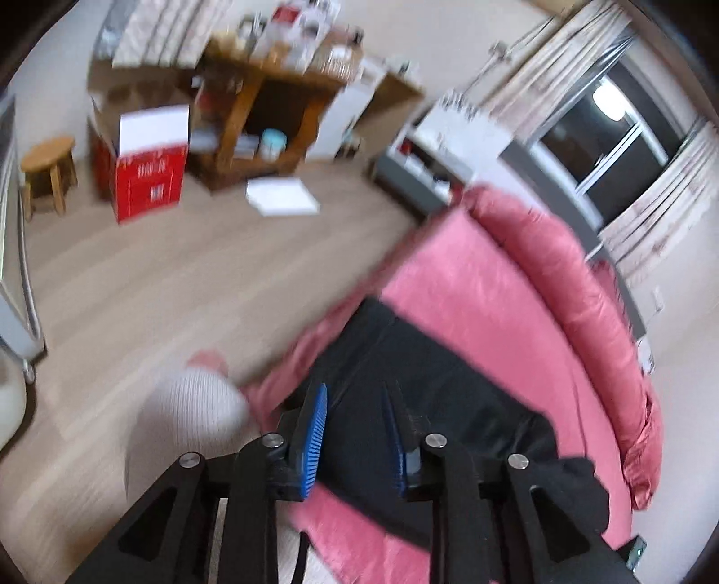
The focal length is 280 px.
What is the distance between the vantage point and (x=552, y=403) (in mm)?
424

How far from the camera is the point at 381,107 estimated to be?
1.75m

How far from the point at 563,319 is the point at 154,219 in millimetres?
1398

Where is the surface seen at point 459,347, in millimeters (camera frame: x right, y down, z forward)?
(146, 46, 359)

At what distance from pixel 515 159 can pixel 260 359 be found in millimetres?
1927

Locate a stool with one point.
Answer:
(46,170)

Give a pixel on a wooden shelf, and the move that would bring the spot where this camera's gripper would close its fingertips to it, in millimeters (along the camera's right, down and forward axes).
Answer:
(238, 120), offset (-396, -700, 580)

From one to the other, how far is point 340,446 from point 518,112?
212.4cm

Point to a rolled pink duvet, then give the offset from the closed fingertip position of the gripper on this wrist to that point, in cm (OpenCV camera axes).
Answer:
(584,306), offset (71.8, -6.0, 50.4)

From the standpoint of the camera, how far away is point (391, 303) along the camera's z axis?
354 millimetres

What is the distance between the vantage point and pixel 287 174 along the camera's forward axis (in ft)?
4.17

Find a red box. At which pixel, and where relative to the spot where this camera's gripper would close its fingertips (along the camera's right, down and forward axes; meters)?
(148, 180), offset (-0.661, -0.467, 0.497)

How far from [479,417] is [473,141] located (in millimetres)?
1915

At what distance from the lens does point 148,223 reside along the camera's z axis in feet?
2.36

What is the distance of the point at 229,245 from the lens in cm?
86.4

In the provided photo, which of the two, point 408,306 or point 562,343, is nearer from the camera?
point 408,306

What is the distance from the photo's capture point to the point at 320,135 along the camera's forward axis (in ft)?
4.03

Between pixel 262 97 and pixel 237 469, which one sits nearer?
pixel 237 469

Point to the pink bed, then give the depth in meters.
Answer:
(485, 292), 0.509 meters

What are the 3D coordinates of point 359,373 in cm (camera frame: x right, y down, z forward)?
(0.5, 5.0, 23.0)

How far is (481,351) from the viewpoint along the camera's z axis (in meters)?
0.38

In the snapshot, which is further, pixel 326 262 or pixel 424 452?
pixel 326 262
